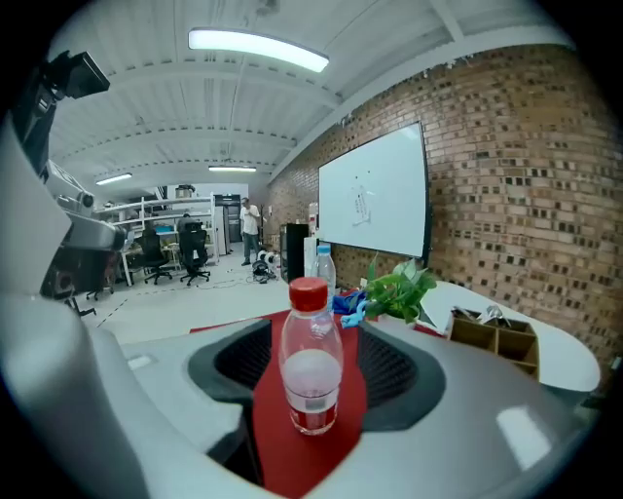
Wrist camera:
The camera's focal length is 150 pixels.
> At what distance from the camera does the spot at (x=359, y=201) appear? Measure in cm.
Around 120.6 cm.
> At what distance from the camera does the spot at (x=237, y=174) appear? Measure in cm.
Around 419.4 cm.
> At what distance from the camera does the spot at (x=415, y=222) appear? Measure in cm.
Around 82.6 cm.
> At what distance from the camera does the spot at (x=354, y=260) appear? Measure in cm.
Around 174.9 cm.
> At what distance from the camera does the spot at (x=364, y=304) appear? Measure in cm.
Around 45.2 cm.
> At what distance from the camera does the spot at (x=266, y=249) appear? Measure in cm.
Around 409.5 cm.
